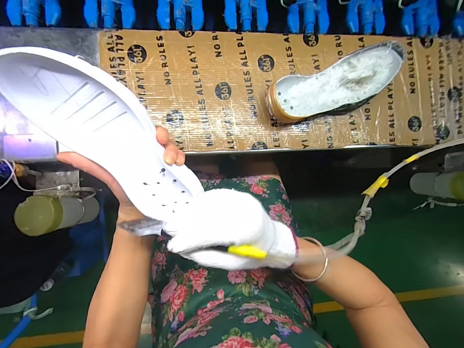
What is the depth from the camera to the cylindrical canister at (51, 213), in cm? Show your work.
Edge pixels: (14, 221), (97, 200)
Real span across the line of sight ≈ 18.0 cm
Span in the image = √((97 − 14)² + (221 − 200)²) = 86 px
Focal length ≈ 200 px
Distance from the camera = focal length × real span / span in the image = 200 × 18.0 / 86 = 41.9 cm
